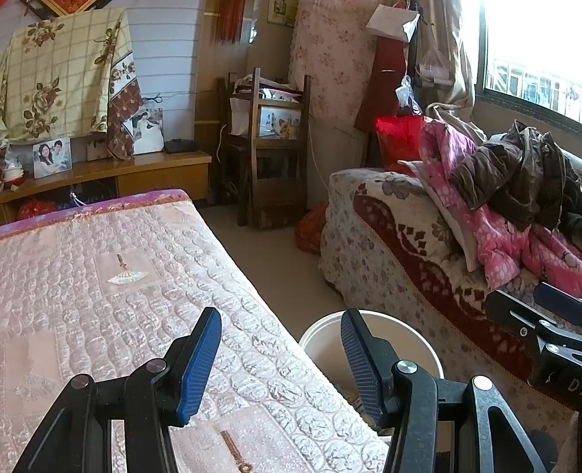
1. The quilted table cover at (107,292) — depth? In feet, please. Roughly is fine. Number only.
1
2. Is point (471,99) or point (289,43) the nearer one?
point (471,99)
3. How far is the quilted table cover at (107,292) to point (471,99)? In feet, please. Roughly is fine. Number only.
6
